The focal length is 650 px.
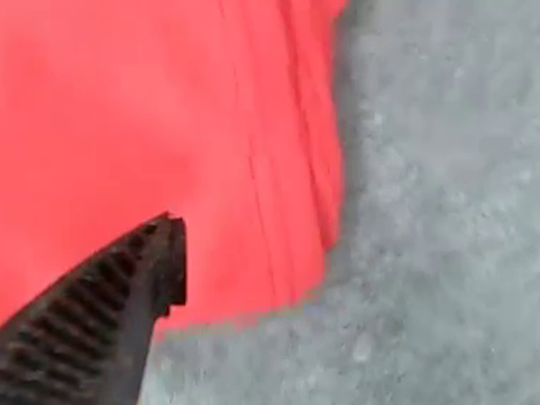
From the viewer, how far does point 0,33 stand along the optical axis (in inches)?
7.13

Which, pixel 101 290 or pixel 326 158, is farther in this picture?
pixel 326 158

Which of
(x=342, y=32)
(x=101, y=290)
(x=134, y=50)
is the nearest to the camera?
(x=101, y=290)

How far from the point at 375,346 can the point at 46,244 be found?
0.390 feet

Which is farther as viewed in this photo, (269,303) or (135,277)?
(269,303)

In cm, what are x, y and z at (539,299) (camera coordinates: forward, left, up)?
(24.3, -9.5, -3.4)

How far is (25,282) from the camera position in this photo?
7.36 inches

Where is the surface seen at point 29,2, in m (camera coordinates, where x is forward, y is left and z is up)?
(0.181, 0.069, 0.058)

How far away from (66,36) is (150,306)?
4.00 inches

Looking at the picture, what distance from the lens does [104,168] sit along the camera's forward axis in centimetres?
18.9

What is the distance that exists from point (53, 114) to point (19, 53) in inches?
0.79

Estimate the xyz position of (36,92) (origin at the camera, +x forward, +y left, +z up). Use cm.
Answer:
(18.4, 6.8, 3.2)

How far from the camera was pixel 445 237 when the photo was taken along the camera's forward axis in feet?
0.77

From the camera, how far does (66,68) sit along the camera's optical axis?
184mm

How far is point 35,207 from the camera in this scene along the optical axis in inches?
7.34

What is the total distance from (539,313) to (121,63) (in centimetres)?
17.0

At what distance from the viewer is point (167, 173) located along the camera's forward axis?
192 mm

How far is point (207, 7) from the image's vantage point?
184 millimetres

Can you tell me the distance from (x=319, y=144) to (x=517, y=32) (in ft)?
0.28

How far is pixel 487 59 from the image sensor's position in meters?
0.23

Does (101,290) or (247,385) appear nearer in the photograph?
(101,290)

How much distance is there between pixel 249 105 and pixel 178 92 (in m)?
0.02

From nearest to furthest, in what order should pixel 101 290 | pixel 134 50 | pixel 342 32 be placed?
pixel 101 290, pixel 134 50, pixel 342 32
